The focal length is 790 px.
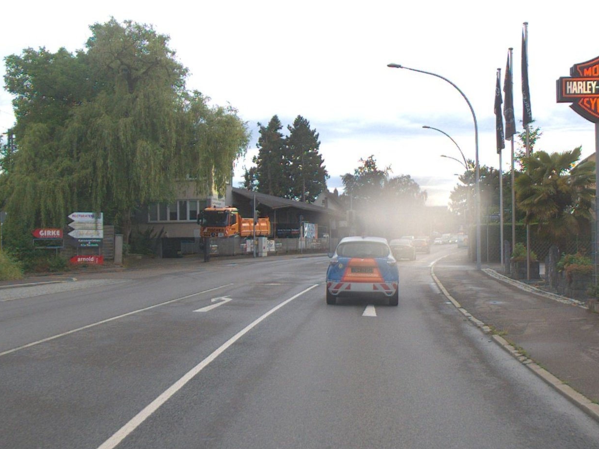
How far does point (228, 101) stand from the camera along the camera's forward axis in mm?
52302

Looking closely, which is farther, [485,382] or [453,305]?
[453,305]

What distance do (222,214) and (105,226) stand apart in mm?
13543

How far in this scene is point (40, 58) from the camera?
179 feet

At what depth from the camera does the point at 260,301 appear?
18.0 m

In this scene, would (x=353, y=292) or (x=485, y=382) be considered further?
(x=353, y=292)

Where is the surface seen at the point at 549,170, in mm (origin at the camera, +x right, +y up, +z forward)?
(7411, 1511, 23017)

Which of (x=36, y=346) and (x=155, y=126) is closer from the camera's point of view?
(x=36, y=346)

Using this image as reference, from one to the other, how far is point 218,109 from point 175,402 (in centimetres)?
4299

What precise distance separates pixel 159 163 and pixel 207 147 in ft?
13.2

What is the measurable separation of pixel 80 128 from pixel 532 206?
30526 mm

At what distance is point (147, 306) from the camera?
1669 cm

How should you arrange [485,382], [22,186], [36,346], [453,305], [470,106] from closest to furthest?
[485,382]
[36,346]
[453,305]
[470,106]
[22,186]

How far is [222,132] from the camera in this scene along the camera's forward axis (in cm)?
4944

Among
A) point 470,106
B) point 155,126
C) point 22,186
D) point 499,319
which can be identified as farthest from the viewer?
point 155,126

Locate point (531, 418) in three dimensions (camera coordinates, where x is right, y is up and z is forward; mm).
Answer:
(1982, -1577, 6597)

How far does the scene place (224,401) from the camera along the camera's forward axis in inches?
281

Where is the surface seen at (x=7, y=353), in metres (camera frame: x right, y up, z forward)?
(-3.66, -1.54, 10.05)

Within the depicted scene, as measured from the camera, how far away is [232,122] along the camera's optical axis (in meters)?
51.1

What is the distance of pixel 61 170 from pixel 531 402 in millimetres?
41515

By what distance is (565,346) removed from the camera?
10.3 metres

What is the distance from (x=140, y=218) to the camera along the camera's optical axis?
214 ft

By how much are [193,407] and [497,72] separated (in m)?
28.2
